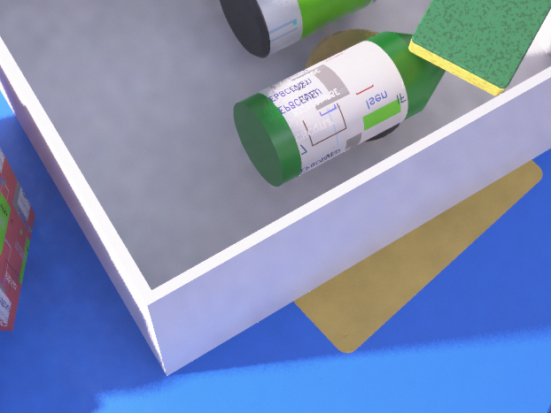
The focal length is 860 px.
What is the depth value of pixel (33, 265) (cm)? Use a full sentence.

Looking through the camera, pixel (33, 265) is about 60.9 cm away.

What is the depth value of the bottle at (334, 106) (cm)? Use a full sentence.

Looking through the camera, the bottle at (334, 106) is about 55.8 cm away.

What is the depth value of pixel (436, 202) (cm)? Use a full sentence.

Looking through the camera, pixel (436, 202) is about 60.1 cm away.

